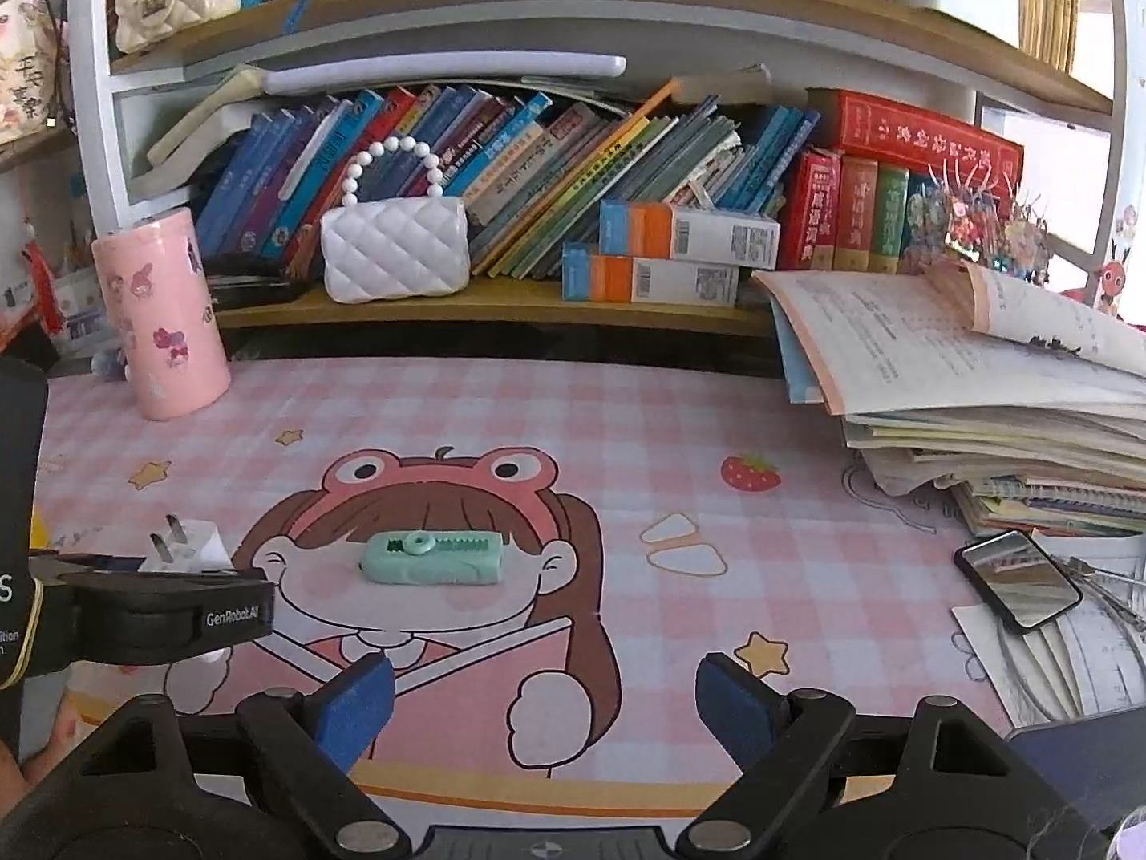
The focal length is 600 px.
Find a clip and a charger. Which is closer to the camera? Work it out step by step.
Clip: pixel (432, 557), depth ≈ 27.3 cm
Charger: pixel (184, 549), depth ≈ 22.2 cm
Depths: 22.2 < 27.3
Closer: charger
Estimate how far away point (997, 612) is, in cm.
25.0
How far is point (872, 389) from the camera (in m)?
0.261
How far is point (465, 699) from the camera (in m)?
0.231
